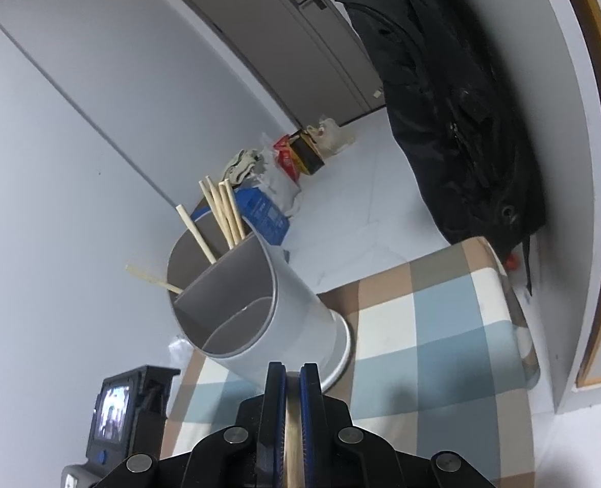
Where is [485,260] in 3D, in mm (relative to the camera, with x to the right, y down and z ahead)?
(181, 10, 272)

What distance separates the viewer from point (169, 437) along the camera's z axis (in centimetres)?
35.3

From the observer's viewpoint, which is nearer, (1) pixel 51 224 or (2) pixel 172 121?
(1) pixel 51 224

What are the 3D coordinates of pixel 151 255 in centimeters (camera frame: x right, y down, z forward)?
(-63.0, 3.3, 123.6)

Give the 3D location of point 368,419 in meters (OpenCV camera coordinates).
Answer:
(0.058, 0.145, 0.229)

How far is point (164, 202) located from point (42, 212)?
1.948ft

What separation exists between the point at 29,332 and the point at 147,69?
1535 millimetres

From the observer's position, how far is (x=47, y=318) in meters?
0.80

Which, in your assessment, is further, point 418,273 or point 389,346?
point 418,273

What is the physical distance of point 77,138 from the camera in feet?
3.51

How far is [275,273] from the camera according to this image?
0.797 ft

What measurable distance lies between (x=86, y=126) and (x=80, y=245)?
579 millimetres

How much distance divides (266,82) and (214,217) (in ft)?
7.92

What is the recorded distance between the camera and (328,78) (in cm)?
218.8

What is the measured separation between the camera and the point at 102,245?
41.94 inches

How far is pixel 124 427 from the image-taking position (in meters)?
0.15

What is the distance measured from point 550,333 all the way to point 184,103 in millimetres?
1979

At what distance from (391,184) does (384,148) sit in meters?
0.42

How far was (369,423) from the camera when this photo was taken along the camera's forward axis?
22.5 cm

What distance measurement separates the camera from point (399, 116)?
31.8 centimetres

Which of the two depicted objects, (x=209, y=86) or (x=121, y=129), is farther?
(x=209, y=86)

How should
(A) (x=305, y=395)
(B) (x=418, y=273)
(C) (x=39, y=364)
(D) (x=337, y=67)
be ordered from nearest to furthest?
(A) (x=305, y=395)
(B) (x=418, y=273)
(C) (x=39, y=364)
(D) (x=337, y=67)

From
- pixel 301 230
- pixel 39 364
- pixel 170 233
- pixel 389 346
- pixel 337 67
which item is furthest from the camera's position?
pixel 337 67
